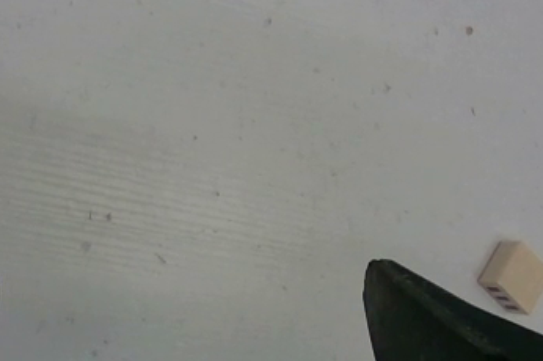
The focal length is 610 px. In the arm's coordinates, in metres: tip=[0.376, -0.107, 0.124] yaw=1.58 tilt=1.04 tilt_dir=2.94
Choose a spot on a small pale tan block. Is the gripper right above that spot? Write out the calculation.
Small pale tan block: pixel (513, 277)
Where the gripper would land: (89, 303)
Offset right in the image ≈ 0.239 m
Offset up in the image ≈ 0.014 m
Image right, in the arm's axes = (cos(yaw), sin(yaw)) = (cos(1.58), sin(1.58)) = (-0.009, 1.000)
Image up, in the arm's axes = (-sin(yaw), cos(yaw)) = (-1.000, -0.009)
Move = offset right * image right + offset up * image up = 0.239 * (-0.009, 1.000) + 0.014 * (-1.000, -0.009) = (-0.016, 0.239) m
Target = tip + move = (0.376, -0.107) + (-0.016, 0.239) = (0.360, 0.132) m
Length of the move = sqrt((-0.016)^2 + 0.239^2) = 0.240 m
Lined up (within 0.02 m)? 0.240 >= 0.02, so no
